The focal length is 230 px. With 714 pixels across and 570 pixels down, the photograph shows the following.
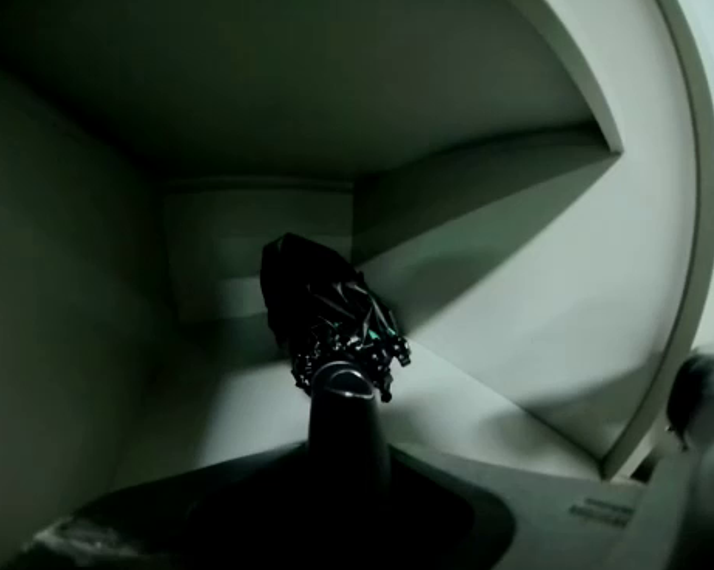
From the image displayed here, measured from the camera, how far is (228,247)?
0.30m

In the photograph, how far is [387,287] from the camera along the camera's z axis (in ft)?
1.05

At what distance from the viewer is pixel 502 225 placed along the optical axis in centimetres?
17.7

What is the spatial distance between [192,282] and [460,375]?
1.173ft

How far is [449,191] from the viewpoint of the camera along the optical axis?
0.22 meters

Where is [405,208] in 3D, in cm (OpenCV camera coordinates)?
(5.8, -9.2, 27.9)

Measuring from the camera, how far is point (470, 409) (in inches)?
6.52

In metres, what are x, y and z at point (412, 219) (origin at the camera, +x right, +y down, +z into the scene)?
(0.064, -0.077, 0.270)

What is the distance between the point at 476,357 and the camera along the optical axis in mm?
203

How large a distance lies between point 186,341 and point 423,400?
283 mm

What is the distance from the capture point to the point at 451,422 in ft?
0.50

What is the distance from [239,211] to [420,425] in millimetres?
331

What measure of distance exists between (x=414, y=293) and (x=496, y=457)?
0.19 meters

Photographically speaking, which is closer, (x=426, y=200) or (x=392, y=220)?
(x=426, y=200)

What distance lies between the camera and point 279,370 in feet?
0.68

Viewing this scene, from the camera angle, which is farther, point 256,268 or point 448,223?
point 256,268

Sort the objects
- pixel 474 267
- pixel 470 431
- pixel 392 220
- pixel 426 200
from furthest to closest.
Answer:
pixel 392 220 → pixel 426 200 → pixel 474 267 → pixel 470 431

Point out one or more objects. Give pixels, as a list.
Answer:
- umbrella (327, 318)
